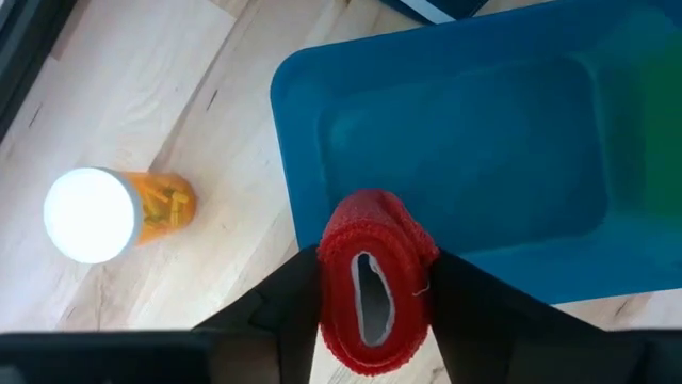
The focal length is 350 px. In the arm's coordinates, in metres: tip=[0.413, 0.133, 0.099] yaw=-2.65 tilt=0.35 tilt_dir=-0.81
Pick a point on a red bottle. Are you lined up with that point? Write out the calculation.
Red bottle: at (371, 287)
Where the gripper would land: (375, 255)
Offset right in the image ≈ -0.001 m
Offset up in the image ≈ -0.004 m
Image right, in the arm's axes = (cos(yaw), sin(yaw)) = (cos(-2.65), sin(-2.65)) = (-0.882, -0.472)
Image up, in the arm's axes = (-sin(yaw), cos(yaw)) = (0.472, -0.882)
Move = offset right × image right + offset up × image up = -0.001 × (-0.882, -0.472) + (-0.004) × (0.472, -0.882) = (-0.001, 0.004) m
Goal = tip + move = (0.413, 0.133) + (-0.001, 0.004) = (0.412, 0.137) m
Length of the move = √((-0.001)² + 0.004²) = 0.004 m
Lined up (within 0.02 m)? 0.004 < 0.02, so yes
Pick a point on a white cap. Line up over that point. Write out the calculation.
White cap: at (112, 213)
Where the gripper would land: (375, 255)
Offset right in the image ≈ -0.121 m
Offset up in the image ≈ 0.011 m
Image right, in the arm's axes = (cos(yaw), sin(yaw)) = (cos(-2.65), sin(-2.65)) = (-0.882, -0.472)
Image up, in the arm's axes = (-sin(yaw), cos(yaw)) = (0.472, -0.882)
Move = offset right × image right + offset up × image up = -0.121 × (-0.882, -0.472) + 0.011 × (0.472, -0.882) = (0.112, 0.047) m
Goal = tip + move = (0.413, 0.133) + (0.112, 0.047) = (0.525, 0.180) m
Length of the move = √(0.112² + 0.047²) = 0.121 m
Lined up before moving (within 0.02 m)? 0.121 ≥ 0.02, so no
